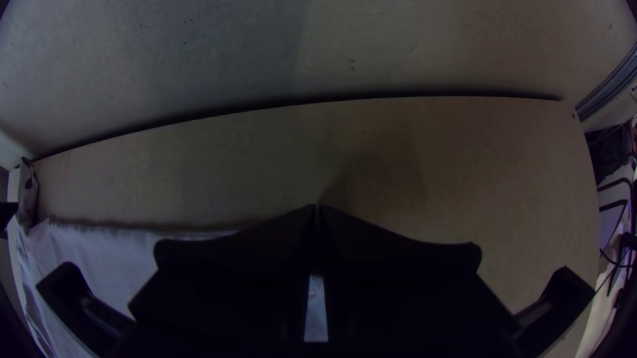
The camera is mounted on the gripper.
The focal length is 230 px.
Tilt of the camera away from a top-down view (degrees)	12
